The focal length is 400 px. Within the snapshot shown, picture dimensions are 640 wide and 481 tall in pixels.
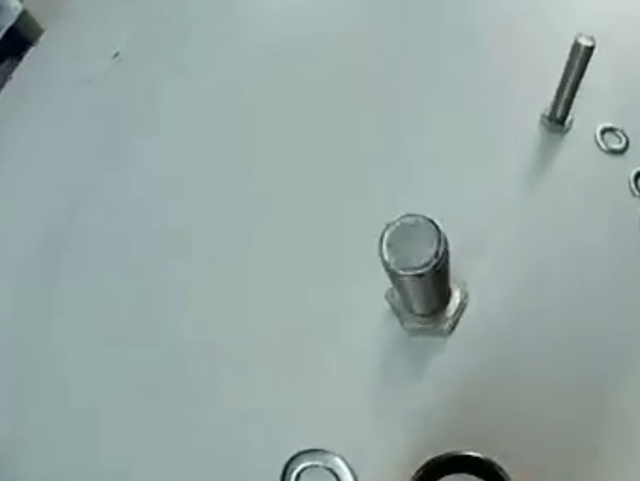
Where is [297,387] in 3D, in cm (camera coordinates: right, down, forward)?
(-1.2, 6.5, 17.2)

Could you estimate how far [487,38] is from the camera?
0.21m

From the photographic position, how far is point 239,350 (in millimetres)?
188

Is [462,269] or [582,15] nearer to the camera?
[462,269]

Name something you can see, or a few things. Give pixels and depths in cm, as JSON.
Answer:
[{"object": "large threaded stud", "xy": [417, 269], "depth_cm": 10.6}, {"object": "white table", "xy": [205, 149], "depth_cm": 24.4}, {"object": "dark steel washer", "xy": [460, 465], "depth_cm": 10.7}, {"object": "thin stud", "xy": [567, 79], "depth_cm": 14.6}]

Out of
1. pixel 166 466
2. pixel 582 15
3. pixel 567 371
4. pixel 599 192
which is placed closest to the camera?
pixel 567 371

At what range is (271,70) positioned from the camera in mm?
254

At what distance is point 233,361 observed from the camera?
0.19 meters

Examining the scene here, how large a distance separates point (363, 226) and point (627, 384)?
14.2 cm

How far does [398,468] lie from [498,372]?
0.06 meters

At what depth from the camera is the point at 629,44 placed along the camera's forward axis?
0.19m

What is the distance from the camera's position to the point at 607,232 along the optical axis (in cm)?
15.0

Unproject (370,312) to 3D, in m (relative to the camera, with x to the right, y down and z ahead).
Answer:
(0.022, 0.032, 0.172)

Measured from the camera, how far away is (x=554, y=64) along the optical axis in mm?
194

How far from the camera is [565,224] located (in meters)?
0.16

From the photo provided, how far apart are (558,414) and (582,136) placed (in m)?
0.14

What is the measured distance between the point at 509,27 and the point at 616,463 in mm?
261

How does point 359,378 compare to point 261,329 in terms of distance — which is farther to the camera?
point 261,329
